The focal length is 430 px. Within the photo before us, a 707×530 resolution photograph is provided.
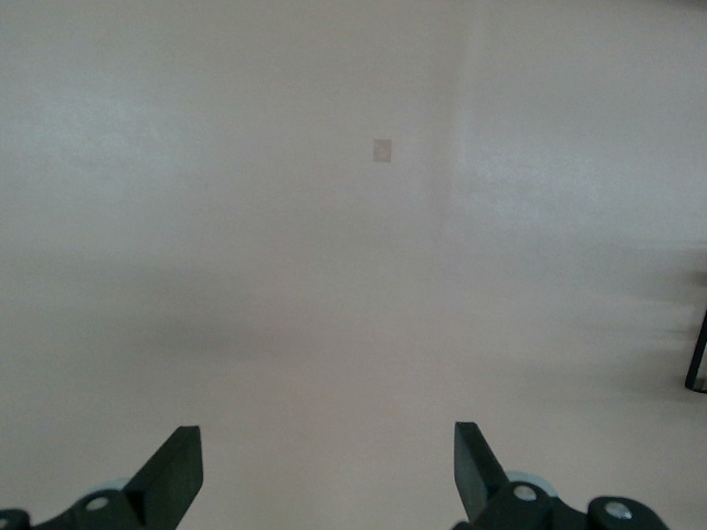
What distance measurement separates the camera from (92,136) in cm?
54.9

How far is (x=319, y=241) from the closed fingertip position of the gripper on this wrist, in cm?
42.3

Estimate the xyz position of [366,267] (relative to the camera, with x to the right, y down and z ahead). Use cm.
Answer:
(1.2, -0.3, 57.9)

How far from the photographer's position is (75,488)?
0.60m

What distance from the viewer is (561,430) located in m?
0.61

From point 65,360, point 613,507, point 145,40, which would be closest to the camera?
point 613,507

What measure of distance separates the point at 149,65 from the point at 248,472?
564 mm

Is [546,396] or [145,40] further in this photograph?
[546,396]

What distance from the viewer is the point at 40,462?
1.953 ft

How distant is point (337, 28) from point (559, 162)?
34.0cm

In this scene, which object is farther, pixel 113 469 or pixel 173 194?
pixel 113 469

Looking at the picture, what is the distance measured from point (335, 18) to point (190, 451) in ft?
1.81

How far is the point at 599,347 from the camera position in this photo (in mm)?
601

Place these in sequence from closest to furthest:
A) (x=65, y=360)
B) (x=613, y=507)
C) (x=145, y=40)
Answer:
(x=613, y=507), (x=145, y=40), (x=65, y=360)

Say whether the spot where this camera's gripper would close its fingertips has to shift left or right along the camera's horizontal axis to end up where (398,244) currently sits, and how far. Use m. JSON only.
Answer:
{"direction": "right", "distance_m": 0.066}

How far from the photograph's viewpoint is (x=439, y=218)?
0.57 meters

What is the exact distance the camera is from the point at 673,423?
0.62m

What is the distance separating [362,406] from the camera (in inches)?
23.67

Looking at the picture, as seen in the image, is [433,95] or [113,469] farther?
[113,469]

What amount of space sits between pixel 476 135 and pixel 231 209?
0.34 metres

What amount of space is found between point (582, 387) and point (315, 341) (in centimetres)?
38.6

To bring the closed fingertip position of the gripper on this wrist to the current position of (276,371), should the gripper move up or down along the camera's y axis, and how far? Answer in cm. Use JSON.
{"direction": "down", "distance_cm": 7.8}

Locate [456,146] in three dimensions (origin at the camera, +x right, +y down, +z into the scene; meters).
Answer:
(0.132, -0.163, 0.564)

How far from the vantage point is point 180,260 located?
570 mm

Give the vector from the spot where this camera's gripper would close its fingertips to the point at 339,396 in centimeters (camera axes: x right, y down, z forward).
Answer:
(-1.4, 11.6, 43.4)

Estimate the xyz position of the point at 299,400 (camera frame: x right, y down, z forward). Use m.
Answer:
(-0.080, 0.182, 0.597)

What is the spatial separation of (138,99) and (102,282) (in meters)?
0.24
